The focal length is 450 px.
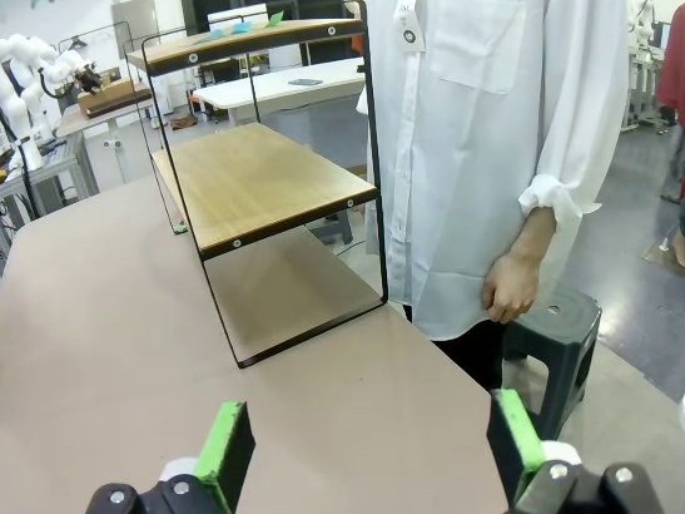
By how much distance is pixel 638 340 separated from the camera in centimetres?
137.6

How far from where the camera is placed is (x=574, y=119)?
0.49 meters

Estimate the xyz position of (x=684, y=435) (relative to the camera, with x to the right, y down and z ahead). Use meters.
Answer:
(1.034, 0.528, 1.005)

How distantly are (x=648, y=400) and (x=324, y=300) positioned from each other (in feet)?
3.92

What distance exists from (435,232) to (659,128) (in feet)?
13.08

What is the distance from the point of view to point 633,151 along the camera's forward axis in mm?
2890

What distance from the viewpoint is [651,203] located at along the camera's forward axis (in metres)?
2.19

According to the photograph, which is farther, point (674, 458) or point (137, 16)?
point (137, 16)

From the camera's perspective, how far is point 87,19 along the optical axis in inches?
178.41

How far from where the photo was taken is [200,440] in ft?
1.38

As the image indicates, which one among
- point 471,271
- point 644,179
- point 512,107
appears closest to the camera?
point 512,107

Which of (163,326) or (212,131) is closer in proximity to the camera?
(163,326)

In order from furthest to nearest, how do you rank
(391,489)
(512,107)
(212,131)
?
1. (212,131)
2. (512,107)
3. (391,489)

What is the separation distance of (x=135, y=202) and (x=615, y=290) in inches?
69.03

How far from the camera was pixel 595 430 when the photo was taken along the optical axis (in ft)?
3.61

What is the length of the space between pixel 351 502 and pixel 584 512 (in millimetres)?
315

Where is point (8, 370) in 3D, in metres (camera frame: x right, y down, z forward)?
(-0.501, 0.162, 0.527)

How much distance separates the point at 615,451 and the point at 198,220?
4.027 ft

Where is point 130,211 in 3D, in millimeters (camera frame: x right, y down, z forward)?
(-471, -105, 928)

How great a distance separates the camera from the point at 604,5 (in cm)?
40.5

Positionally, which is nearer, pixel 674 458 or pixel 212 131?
pixel 674 458

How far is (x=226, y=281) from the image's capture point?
2.156 feet

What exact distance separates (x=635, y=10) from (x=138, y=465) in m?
4.56
